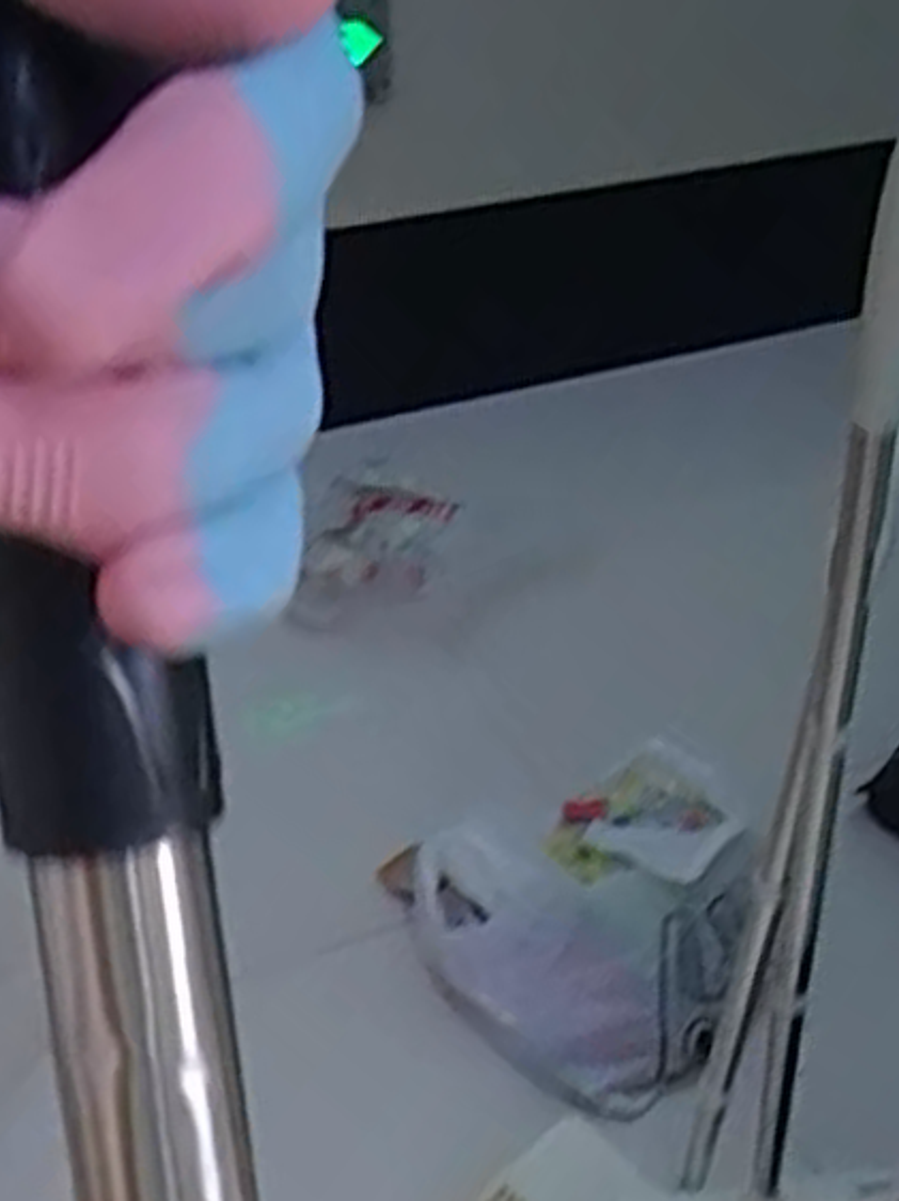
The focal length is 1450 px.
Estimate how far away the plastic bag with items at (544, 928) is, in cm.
127.5
